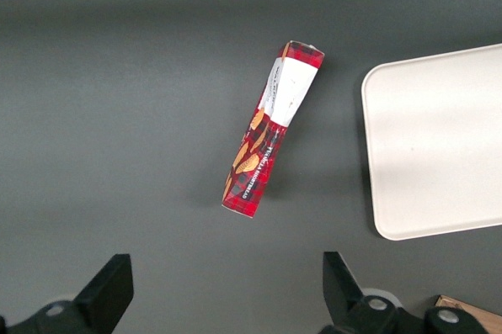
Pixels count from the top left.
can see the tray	1
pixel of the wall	wall not visible
